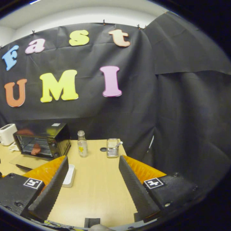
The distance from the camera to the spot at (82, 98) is 32.8 inches.
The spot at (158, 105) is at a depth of 38.2 inches.
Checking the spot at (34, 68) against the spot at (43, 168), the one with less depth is the spot at (43, 168).
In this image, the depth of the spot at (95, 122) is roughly 35.4 inches.
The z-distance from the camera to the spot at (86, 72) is 31.4 inches.
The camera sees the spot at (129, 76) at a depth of 34.5 inches.
